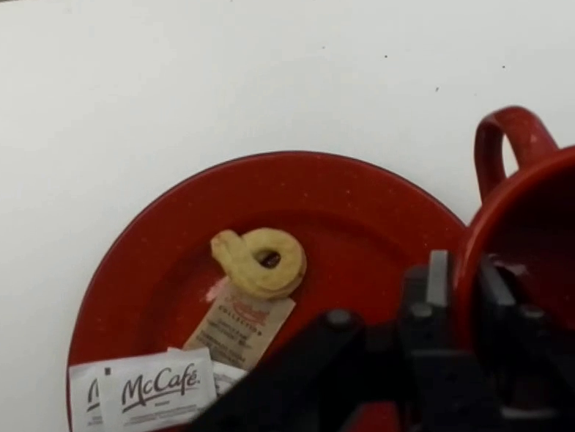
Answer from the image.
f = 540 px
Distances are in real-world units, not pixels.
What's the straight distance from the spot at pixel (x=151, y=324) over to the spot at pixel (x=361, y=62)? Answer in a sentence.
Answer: The distance is about 8.0 in.
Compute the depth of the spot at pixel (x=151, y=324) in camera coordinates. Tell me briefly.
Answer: 13.2 in.
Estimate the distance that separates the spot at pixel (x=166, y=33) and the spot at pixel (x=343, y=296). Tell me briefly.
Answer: Close to 7.8 in.
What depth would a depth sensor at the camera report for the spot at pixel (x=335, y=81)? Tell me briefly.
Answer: Roughly 13.1 in from the viewpoint.
